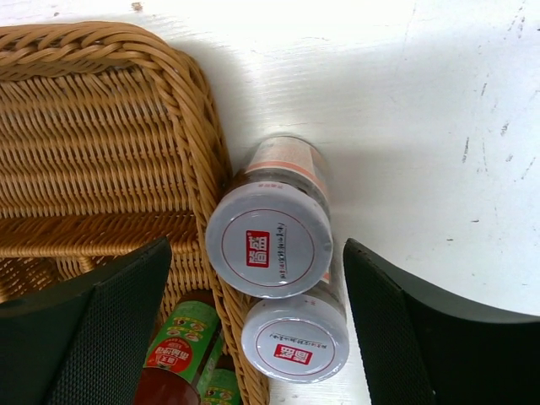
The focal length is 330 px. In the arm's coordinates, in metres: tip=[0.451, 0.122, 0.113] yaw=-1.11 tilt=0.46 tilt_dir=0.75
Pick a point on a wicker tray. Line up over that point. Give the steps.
Wicker tray: pixel (115, 159)
Where the gripper would land: (258, 238)
Gap right in the image: about -0.123 m
Gap up in the image: about 0.005 m
Image right, in the arm's axes = (cos(yaw), sin(yaw)) = (cos(-1.11), sin(-1.11)) = (0.445, -0.896)
Image up, in the arm's axes = (-sin(yaw), cos(yaw)) = (0.896, 0.445)
Move = gap right * image right + gap up * image up = -0.123 * (0.445, -0.896) + 0.005 * (0.896, 0.445) = (-0.050, 0.112) m
New position = tip + move = (0.451, 0.122) + (-0.050, 0.112) = (0.401, 0.234) m
Distance to move = sqrt((-0.050)^2 + 0.112^2) = 0.123 m
Lined up before moving (within 0.02 m)? 0.123 >= 0.02, so no
